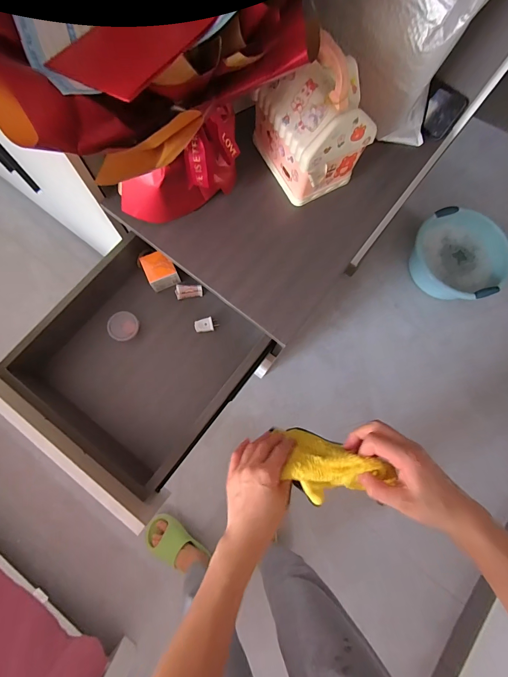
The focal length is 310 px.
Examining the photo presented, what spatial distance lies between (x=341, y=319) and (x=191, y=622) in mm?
1082

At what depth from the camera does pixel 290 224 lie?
596 mm

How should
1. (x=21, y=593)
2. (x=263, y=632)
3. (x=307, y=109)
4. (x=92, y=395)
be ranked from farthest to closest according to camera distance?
(x=263, y=632) > (x=21, y=593) > (x=92, y=395) > (x=307, y=109)

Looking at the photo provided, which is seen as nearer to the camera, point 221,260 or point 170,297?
point 221,260

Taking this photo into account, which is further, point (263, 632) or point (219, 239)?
point (263, 632)

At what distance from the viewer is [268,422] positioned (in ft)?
3.812

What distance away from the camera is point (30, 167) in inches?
40.89

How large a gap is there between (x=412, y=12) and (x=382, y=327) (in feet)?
3.119

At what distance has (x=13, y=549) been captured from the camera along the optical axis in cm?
102.2

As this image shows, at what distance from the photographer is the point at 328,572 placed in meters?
1.110

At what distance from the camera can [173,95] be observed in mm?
334

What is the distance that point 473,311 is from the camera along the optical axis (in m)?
1.337

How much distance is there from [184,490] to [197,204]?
96.4 cm

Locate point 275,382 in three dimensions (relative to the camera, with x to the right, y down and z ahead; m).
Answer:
(0.079, 0.164, 1.177)

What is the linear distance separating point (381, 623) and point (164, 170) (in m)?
1.444

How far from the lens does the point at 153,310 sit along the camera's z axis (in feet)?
2.384

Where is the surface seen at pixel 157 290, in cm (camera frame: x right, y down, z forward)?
(-22.2, -10.9, 71.8)

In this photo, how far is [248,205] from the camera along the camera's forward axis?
59.7cm

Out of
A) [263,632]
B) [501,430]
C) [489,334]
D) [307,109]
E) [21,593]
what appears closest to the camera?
[307,109]

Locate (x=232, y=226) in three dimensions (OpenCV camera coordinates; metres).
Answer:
(-0.041, -0.212, 0.590)

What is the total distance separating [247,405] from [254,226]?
740mm

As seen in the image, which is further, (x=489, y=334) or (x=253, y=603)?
(x=489, y=334)

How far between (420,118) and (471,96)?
8.8cm
